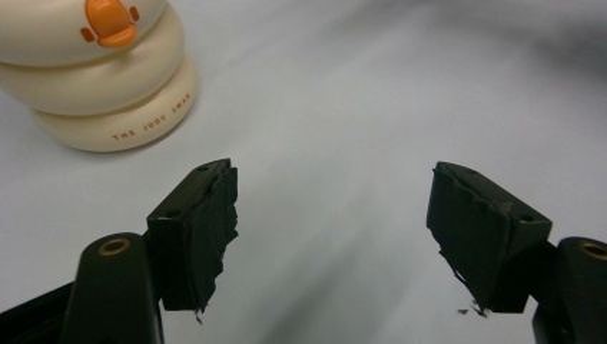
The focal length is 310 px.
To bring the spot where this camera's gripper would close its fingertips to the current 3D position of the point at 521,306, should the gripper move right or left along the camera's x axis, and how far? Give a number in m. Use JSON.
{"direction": "right", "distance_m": 0.042}

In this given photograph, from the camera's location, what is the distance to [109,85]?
16.0cm

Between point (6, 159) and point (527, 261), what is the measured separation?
272mm

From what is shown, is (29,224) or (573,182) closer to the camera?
(29,224)

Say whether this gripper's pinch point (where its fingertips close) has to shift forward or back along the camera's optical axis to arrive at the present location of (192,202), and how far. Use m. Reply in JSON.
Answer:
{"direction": "back", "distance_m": 0.038}

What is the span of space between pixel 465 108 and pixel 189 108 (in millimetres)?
208

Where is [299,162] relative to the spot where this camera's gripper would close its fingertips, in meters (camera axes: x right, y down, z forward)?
(-0.012, -0.014, 0.091)

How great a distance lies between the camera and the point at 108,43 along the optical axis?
140 mm

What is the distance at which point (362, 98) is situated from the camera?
23.9cm

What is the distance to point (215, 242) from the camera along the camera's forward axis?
85mm

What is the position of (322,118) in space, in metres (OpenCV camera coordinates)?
(0.014, -0.039, 0.226)

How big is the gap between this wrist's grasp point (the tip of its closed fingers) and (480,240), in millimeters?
51

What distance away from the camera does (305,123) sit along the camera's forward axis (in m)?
0.222

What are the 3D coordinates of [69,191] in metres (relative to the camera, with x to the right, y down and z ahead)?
(-0.142, 0.011, 0.187)

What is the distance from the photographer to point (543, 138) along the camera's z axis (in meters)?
0.225

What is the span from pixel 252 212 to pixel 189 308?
11.1 cm

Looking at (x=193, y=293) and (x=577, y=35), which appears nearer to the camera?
(x=193, y=293)

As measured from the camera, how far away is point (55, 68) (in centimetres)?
14.8

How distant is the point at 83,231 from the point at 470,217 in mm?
193

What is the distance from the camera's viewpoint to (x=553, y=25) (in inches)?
11.97

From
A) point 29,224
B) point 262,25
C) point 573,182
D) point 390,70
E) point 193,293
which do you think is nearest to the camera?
point 193,293

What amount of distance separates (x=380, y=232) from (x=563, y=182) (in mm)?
134

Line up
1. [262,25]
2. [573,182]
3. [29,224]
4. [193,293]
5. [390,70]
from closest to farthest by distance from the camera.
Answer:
[193,293] < [29,224] < [573,182] < [390,70] < [262,25]

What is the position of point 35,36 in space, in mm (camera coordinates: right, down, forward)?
(-113, -57, 130)

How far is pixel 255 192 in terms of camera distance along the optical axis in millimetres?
191

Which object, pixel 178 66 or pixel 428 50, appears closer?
pixel 178 66

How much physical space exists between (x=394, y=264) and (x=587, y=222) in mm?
128
